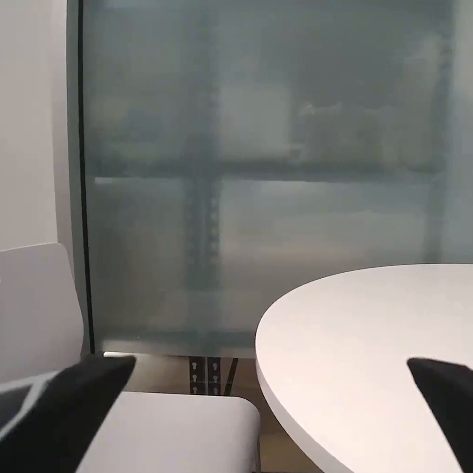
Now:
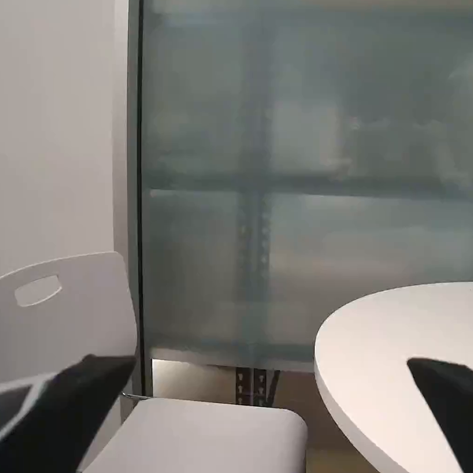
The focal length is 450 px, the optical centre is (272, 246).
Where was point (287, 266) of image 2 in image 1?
[237, 253]
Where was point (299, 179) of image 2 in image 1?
[247, 165]
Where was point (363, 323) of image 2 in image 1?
[307, 309]
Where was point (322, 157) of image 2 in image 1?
[272, 142]
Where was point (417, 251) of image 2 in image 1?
[366, 235]
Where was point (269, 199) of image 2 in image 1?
[217, 185]
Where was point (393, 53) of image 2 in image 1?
[340, 36]
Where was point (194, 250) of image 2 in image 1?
[142, 239]
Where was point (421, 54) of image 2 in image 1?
[368, 37]
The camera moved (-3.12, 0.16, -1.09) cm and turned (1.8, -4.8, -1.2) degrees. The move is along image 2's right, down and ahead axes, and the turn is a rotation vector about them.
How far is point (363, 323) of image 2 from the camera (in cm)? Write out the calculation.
Same point in image 1: (307, 309)
Lens distortion: small
Corrected for the turn = (307, 309) rotated by (-1.8, 4.8, 1.2) degrees = (344, 325)
Shift in x = 344 - 363 = -19 px
Pixels from centre = 344 - 272 = 72 px
Depth = (focal length · move right - pixels from centre · move ahead) / shift = (450 · (-3.12) - 72 · (-1.09)) / (-19) = (-1404 - (-78.48)) / (-19) = -1325.52 / (-19) = 69.8 cm
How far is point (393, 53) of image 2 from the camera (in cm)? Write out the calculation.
Same point in image 1: (340, 36)
Lens distortion: too large to triangulate
Depth by eye ≈ 104.1 cm
